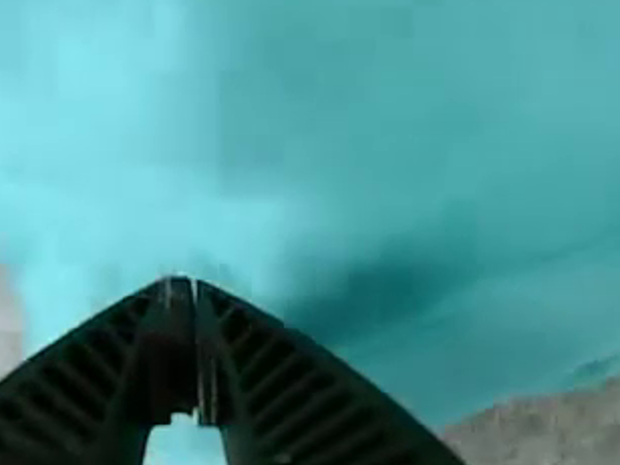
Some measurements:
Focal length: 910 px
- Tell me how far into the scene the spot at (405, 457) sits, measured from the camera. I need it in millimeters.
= 97
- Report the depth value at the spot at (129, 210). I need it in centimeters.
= 16.1
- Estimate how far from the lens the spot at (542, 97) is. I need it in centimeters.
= 16.0
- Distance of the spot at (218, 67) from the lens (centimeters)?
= 15.5
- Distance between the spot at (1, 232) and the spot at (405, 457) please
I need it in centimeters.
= 10.2
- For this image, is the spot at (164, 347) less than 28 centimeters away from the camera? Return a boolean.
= true
